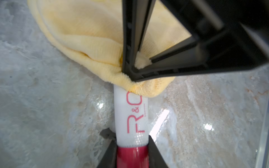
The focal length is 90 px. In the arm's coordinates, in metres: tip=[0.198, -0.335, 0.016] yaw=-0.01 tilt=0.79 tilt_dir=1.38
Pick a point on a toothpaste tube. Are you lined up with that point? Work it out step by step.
Toothpaste tube: at (131, 116)
Going straight down, the gripper lands at: (133, 137)
Offset right in the picture ~ -0.005 m
Offset up in the picture ~ 0.020 m
Picture right, in the arm's axes = (cos(yaw), sin(yaw)) = (cos(-0.01), sin(-0.01)) = (1.000, -0.010)
Picture up, in the arm's axes = (-sin(yaw), cos(yaw)) = (0.010, 1.000)
Move = offset right * picture right + offset up * picture up = -0.005 * (1.000, -0.010) + 0.020 * (0.010, 1.000) = (-0.005, 0.020) m
Goal = tip + move = (0.198, -0.335) + (-0.005, 0.020) = (0.193, -0.315) m
Length of the move = sqrt((-0.005)**2 + 0.020**2) = 0.021 m
Lined up (within 0.02 m)? 0.021 >= 0.02, so no
